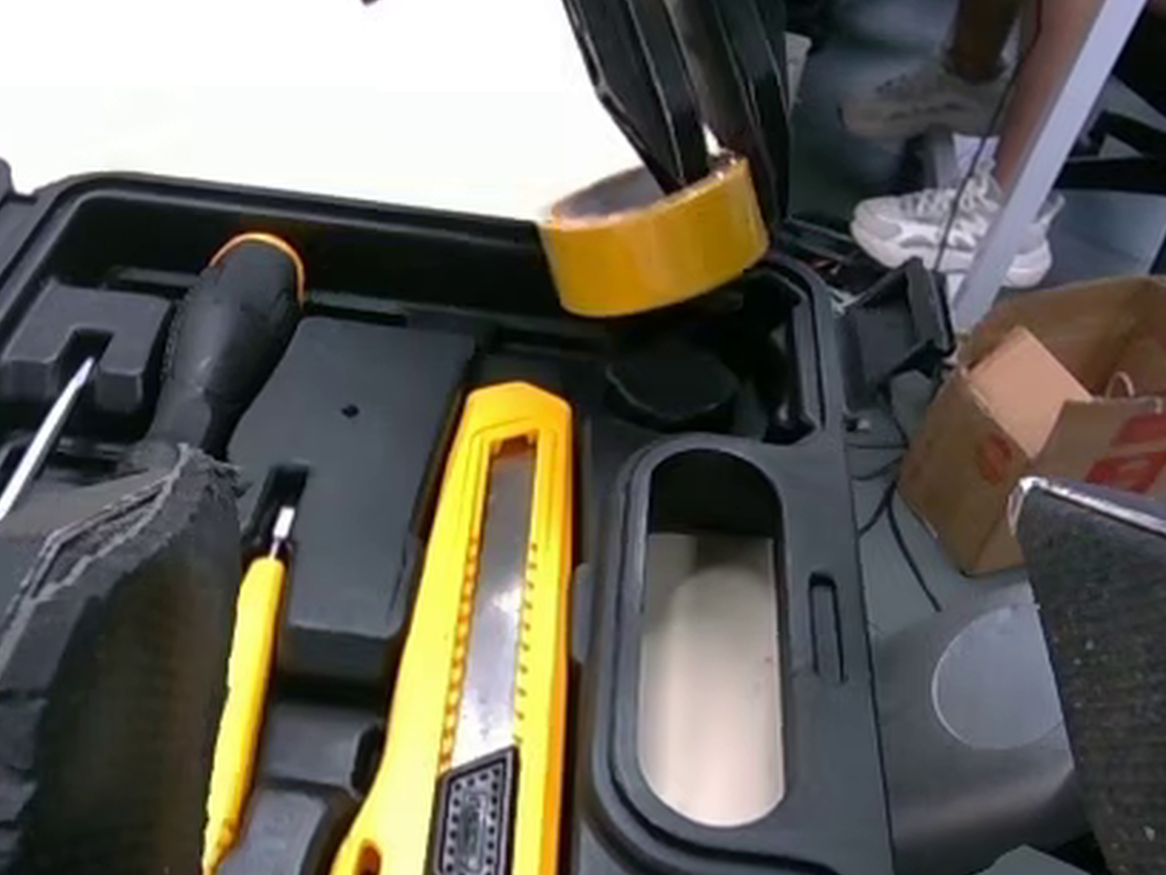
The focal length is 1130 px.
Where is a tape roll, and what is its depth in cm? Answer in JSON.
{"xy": [633, 247], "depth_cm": 22.8}
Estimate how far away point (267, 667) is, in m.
0.20
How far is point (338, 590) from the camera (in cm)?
20.4
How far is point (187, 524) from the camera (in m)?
0.08
